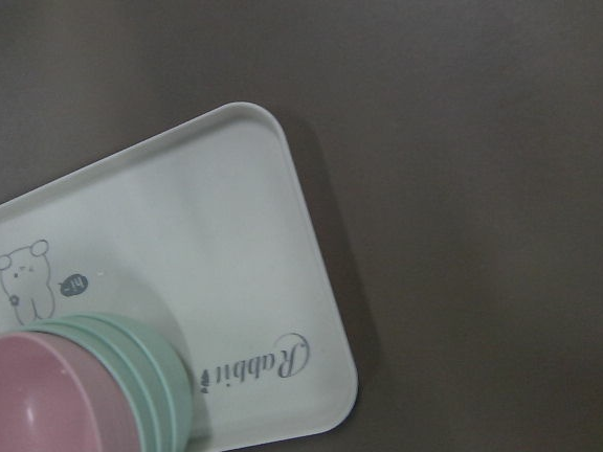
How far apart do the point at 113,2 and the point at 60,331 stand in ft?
0.79

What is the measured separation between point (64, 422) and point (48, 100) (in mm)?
241

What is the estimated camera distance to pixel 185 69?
34.1 centimetres

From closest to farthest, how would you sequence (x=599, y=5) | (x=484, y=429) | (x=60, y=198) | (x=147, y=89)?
(x=599, y=5)
(x=484, y=429)
(x=147, y=89)
(x=60, y=198)

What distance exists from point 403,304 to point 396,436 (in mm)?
83

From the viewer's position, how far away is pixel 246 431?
1.092ft

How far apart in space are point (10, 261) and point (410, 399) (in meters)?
0.33

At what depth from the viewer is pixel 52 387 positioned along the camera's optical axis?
31.7cm

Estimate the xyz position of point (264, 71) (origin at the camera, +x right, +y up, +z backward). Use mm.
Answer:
(-25, 104, -322)

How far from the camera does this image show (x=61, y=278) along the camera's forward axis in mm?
383

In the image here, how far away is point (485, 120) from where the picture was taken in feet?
0.92

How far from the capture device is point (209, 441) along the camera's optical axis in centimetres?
34.1

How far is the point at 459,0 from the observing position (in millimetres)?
283

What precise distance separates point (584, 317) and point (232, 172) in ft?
0.76

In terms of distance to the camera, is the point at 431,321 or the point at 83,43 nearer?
the point at 431,321

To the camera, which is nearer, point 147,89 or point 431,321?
point 431,321

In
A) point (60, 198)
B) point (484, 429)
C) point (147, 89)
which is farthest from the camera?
point (60, 198)

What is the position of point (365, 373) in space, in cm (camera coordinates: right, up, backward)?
(4.1, -9.3, -30.9)

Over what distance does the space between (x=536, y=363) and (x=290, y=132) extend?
203mm

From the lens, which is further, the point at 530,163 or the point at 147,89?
the point at 147,89

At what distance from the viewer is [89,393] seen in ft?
0.82

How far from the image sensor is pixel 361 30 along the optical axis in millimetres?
301

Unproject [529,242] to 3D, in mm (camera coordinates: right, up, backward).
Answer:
(130, -9, -277)
